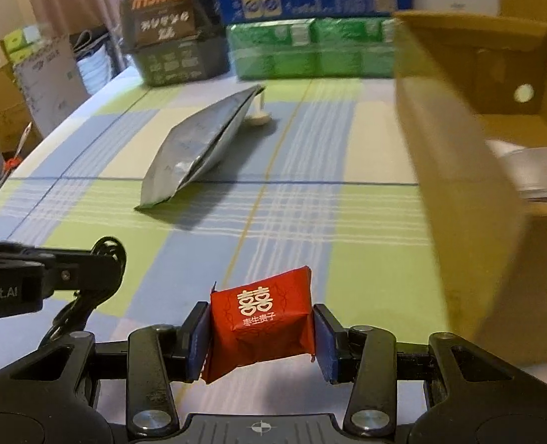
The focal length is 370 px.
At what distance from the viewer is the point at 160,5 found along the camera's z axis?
1.635 ft

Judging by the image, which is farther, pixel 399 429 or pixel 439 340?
pixel 439 340

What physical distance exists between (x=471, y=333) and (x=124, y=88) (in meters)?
0.689

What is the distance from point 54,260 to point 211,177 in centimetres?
24.7

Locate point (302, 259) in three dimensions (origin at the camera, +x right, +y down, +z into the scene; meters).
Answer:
(0.022, 0.028, 0.286)

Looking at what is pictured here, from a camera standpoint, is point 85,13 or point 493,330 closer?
point 493,330

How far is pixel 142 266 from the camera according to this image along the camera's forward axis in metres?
0.301

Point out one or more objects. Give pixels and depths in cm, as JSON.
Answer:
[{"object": "small red foil-wrapped packet", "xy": [258, 324], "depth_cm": 12.7}, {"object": "open brown cardboard box", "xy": [461, 176], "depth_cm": 18.5}]

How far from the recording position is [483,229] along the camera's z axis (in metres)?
0.155

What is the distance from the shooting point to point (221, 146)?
0.360m

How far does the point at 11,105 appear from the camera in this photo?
0.971m

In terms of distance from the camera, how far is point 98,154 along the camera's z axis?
0.465 meters

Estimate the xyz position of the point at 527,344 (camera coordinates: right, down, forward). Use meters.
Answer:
(0.143, 0.068, 0.166)

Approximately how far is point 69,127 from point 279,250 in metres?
0.478

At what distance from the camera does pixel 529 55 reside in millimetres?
337

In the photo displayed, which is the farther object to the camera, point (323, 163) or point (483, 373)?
point (323, 163)

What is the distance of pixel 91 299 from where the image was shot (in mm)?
178

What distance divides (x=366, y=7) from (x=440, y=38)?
0.464ft
